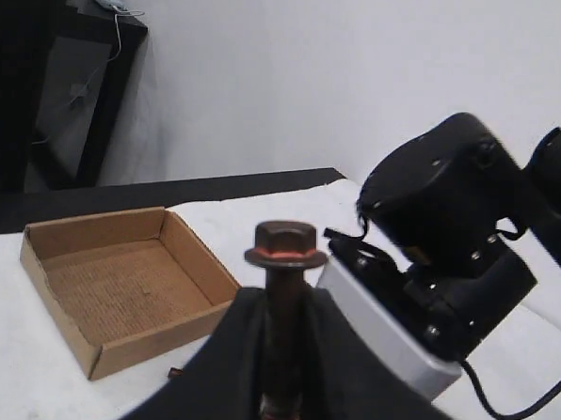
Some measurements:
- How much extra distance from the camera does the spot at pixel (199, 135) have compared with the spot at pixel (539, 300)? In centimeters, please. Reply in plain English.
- Relative to the camera, the spot at pixel (199, 135) is deeper than the spot at pixel (539, 300) by 46.2 centimeters.
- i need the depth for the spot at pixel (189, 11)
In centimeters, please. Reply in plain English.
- The spot at pixel (189, 11) has a depth from the camera of 120.6 centimeters.
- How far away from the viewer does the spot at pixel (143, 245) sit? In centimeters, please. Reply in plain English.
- The depth of the spot at pixel (143, 245) is 52.7 centimeters.
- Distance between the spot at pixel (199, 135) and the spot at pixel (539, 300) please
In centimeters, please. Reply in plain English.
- The 3D distance between the spot at pixel (199, 135) and the spot at pixel (539, 300) comes to 86.9 centimeters.
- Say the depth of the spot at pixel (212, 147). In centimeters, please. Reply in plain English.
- Judging by eye, the spot at pixel (212, 147) is 121.9 centimeters from the camera.
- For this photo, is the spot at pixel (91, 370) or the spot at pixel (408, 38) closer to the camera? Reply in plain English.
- Of the spot at pixel (91, 370) and the spot at pixel (408, 38), the one in front from the camera's view is the spot at pixel (91, 370).
